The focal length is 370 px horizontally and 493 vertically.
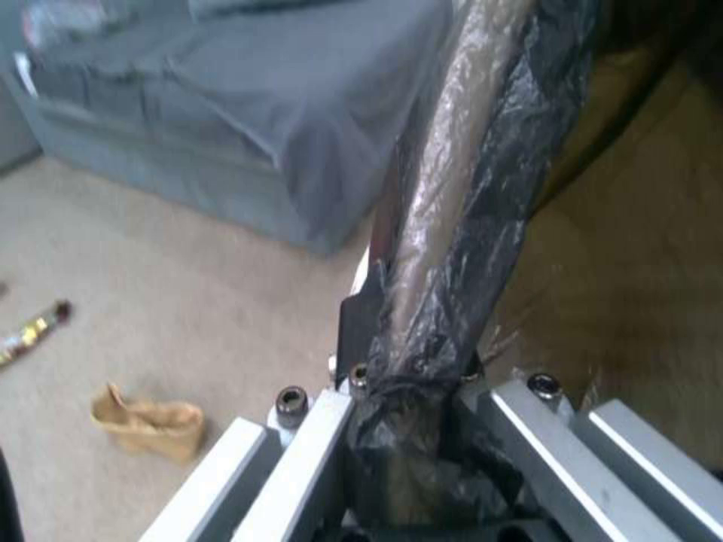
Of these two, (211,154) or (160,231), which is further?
(160,231)

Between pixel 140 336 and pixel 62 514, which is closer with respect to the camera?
pixel 62 514

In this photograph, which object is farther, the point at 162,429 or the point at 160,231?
the point at 160,231

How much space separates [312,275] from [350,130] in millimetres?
258

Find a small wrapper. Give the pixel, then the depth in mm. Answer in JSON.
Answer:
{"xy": [31, 335], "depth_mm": 820}

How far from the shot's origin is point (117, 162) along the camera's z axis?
1.180m

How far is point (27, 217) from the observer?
118.1cm

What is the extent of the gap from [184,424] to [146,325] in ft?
0.892

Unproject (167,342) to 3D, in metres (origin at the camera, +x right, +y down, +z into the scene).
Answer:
(-0.398, 0.107, 0.758)

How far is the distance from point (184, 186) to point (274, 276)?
40.5 centimetres

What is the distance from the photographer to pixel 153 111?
85.0 centimetres

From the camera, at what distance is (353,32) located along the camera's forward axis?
0.873 m

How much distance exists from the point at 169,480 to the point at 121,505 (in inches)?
2.69

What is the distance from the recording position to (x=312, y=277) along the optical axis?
0.830m

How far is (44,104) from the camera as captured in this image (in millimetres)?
1174

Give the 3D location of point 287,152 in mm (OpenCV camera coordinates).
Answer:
(-129, -161, 655)

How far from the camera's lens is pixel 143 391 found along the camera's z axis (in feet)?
2.237

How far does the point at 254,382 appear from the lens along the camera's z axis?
662 mm
